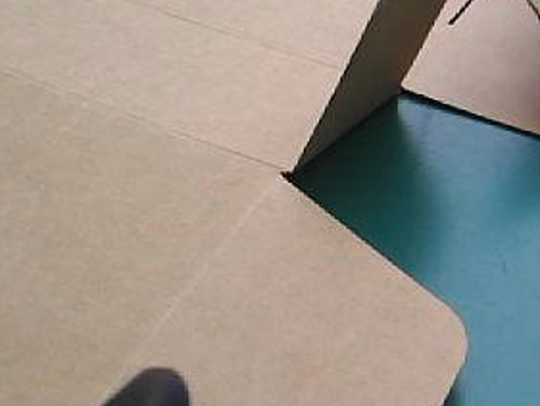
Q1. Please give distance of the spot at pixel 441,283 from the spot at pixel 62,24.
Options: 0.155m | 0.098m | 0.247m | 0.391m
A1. 0.247m

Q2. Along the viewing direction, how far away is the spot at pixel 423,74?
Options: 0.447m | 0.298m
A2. 0.447m

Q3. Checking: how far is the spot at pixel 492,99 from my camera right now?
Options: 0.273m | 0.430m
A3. 0.430m

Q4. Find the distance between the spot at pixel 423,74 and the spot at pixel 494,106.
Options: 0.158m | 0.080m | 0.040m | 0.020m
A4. 0.040m

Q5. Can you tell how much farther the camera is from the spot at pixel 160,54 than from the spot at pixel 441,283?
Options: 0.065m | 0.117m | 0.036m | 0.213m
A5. 0.117m

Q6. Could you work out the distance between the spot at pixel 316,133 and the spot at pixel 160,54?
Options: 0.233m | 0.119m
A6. 0.119m

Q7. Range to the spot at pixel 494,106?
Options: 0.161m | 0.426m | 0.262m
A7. 0.426m

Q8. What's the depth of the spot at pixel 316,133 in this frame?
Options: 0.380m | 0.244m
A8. 0.380m

